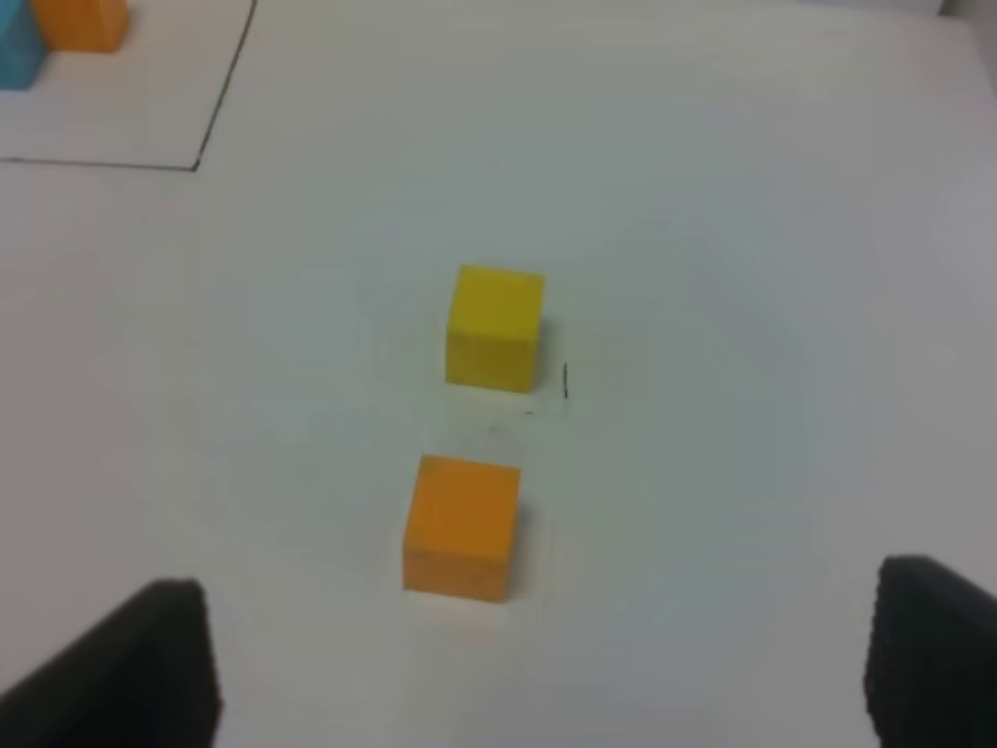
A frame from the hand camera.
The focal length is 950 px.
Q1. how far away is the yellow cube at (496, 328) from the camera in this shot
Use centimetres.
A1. 42 cm.

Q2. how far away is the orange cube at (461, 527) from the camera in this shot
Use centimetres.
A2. 36 cm.

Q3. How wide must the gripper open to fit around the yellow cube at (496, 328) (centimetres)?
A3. 4 cm.

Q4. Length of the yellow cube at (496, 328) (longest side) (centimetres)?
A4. 6 cm.

